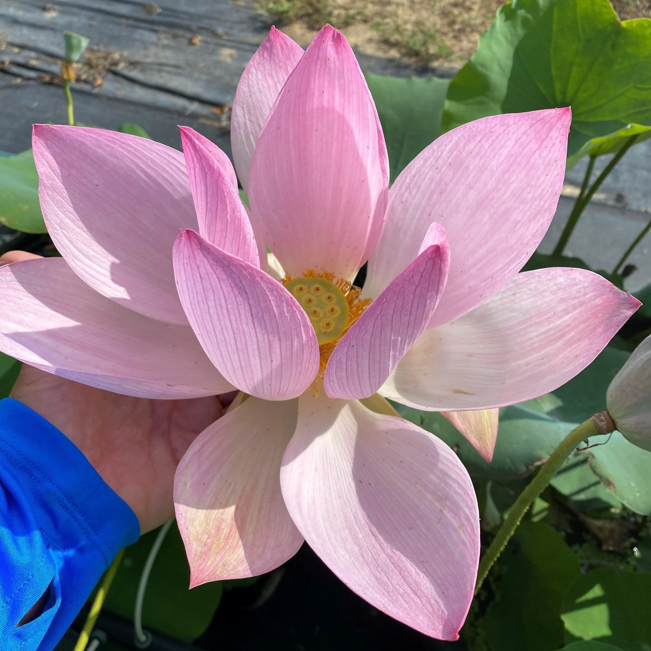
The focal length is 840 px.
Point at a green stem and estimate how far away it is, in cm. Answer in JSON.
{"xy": [533, 495], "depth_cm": 33.6}
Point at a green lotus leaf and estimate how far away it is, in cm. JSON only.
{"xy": [164, 589], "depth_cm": 45.4}
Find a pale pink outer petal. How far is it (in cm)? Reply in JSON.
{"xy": [513, 344], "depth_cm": 32.7}
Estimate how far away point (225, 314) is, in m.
0.293
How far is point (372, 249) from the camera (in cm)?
37.2
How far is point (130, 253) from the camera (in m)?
0.345
